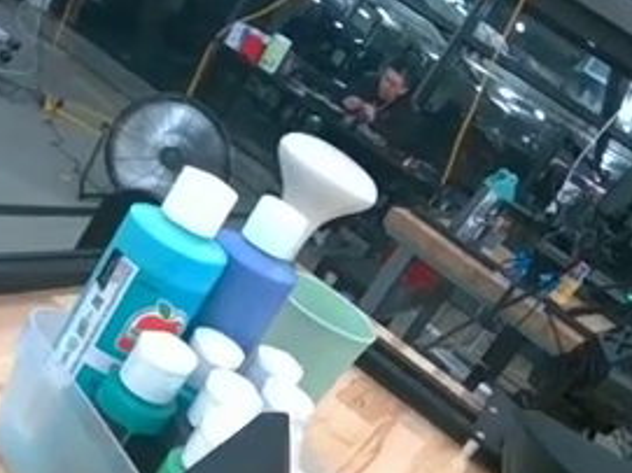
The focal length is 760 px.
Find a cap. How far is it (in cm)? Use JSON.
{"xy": [199, 203], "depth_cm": 33.2}
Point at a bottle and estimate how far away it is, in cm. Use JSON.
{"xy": [162, 266], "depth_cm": 32.6}
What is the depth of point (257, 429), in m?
0.096
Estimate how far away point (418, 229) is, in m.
2.064
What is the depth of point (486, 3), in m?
4.282
